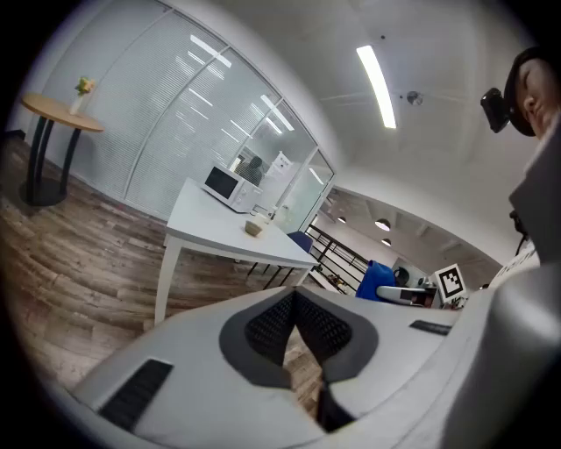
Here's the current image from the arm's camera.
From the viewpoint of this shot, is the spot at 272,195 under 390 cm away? Yep
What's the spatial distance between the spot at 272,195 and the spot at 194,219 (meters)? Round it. Roughly 1.83 m
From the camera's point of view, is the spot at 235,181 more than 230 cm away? Nope
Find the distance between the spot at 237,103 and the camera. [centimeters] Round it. Roughly 129 cm
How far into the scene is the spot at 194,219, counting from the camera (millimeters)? Roughly 476 mm
